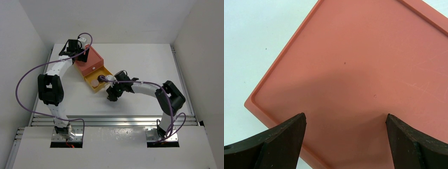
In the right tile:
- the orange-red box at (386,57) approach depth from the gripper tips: 4.3 cm
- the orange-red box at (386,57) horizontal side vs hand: right
